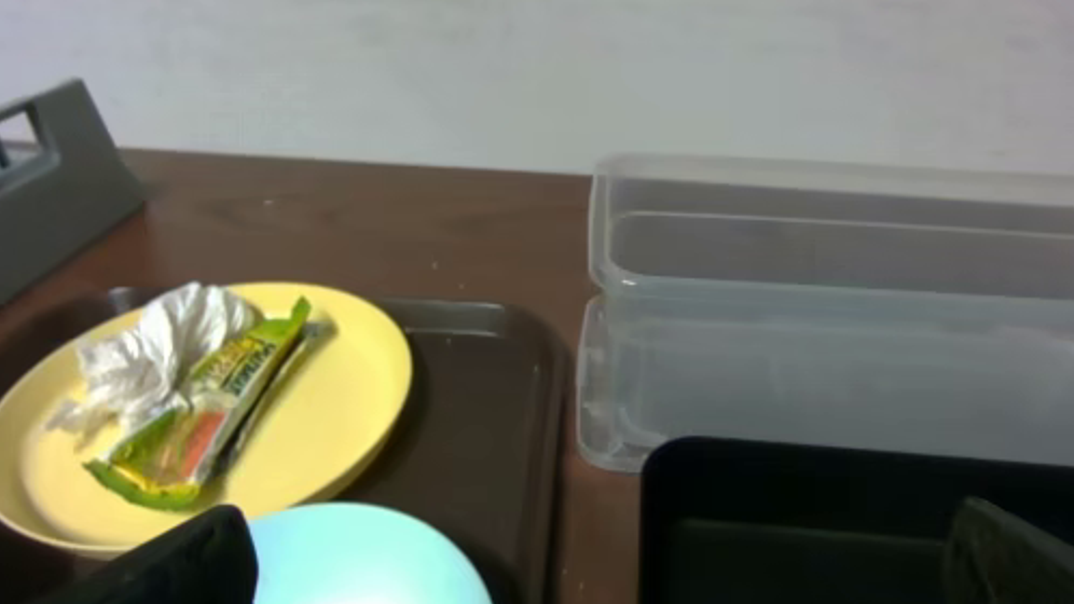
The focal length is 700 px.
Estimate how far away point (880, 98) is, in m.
0.555
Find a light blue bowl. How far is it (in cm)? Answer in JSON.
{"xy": [343, 553], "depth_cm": 24.4}
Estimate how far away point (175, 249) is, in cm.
48.2
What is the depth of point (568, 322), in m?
0.422
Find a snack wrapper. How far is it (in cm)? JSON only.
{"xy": [156, 467], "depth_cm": 30.3}
